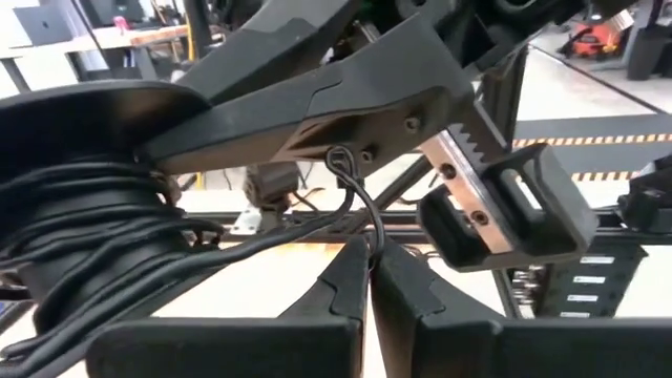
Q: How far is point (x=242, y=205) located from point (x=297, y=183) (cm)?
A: Close to 20.0 centimetres.
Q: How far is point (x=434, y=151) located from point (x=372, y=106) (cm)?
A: Close to 3.9 centimetres.
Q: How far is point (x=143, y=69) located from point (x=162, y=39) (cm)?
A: Close to 26.4 centimetres.
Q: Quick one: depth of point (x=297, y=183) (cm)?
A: Depth: 60.4 centimetres.
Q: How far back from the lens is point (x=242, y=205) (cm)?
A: It's roughly 74.2 centimetres from the lens.
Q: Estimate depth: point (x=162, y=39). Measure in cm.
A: Point (x=162, y=39) sits about 247.9 centimetres away.
